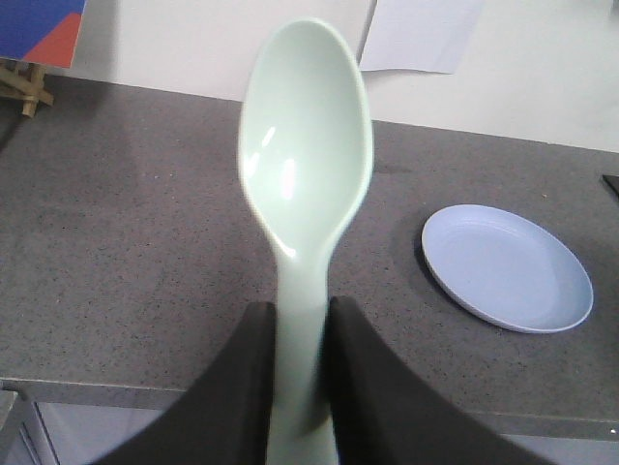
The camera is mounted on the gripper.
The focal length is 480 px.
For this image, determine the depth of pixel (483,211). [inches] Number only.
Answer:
28.3
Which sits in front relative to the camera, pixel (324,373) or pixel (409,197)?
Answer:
pixel (324,373)
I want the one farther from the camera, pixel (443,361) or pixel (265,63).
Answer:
pixel (443,361)
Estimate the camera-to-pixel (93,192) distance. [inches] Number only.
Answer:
25.7
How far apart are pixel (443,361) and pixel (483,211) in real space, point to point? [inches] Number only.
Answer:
10.8
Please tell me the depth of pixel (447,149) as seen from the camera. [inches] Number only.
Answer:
35.5
